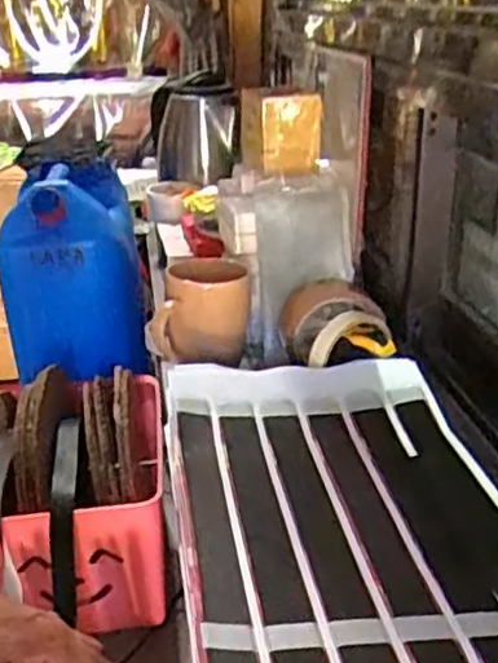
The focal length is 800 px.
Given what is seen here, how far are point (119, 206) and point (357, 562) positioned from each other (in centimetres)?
79.3

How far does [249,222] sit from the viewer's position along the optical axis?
31.44 inches

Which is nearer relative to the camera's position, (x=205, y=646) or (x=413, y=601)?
(x=205, y=646)

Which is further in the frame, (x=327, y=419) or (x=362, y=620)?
(x=327, y=419)

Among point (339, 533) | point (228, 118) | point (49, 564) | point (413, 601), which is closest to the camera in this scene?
point (413, 601)

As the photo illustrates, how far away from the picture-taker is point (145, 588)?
32.65 inches

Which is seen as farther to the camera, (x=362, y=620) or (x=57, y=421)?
(x=57, y=421)

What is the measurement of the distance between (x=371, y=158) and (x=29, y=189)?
44.5 cm

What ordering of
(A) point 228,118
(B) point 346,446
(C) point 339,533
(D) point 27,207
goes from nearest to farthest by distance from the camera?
(C) point 339,533
(B) point 346,446
(D) point 27,207
(A) point 228,118

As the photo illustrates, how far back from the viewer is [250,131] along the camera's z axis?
0.877 meters

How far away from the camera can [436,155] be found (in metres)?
0.692

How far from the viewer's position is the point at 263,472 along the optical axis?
21.80 inches

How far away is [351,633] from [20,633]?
0.678 feet

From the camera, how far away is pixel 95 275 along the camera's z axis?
1.068 meters

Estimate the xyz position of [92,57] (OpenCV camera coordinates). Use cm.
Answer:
(-48.8, -84.1, 253.1)

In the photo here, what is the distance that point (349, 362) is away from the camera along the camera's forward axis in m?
0.701

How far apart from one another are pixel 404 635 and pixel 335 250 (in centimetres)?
45.8

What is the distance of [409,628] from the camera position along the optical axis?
16.46 inches

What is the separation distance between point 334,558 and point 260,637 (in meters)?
0.095

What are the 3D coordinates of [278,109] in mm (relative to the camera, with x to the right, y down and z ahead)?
(28, -219, 821)

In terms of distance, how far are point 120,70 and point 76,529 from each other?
6.648 feet

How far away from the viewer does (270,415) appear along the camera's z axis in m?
0.631

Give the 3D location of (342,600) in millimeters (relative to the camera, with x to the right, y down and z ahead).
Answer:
(54, 156, 452)
